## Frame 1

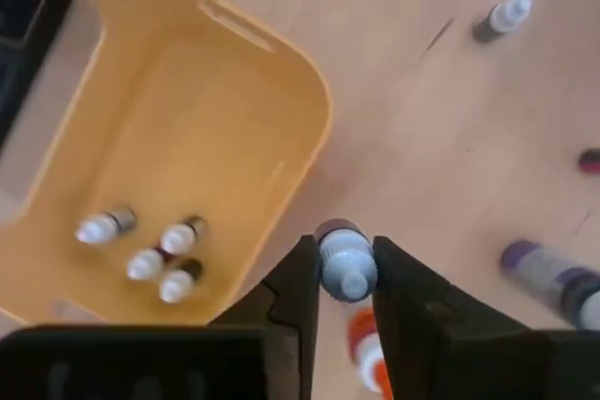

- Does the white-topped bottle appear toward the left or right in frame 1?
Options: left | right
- left
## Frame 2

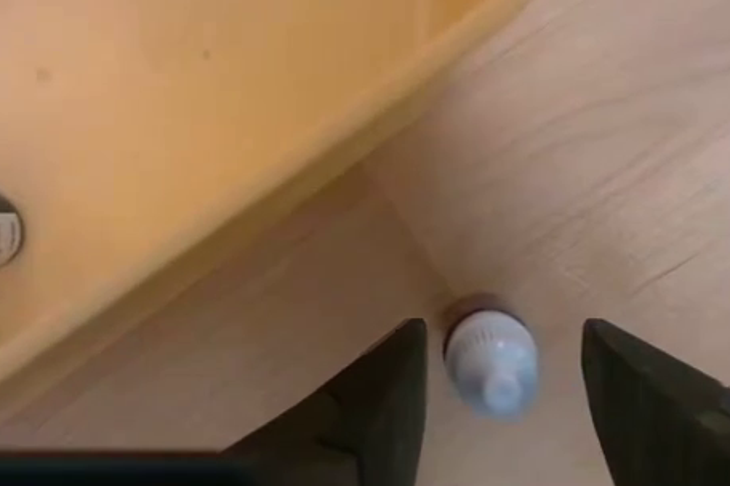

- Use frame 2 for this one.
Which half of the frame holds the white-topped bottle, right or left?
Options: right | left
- right
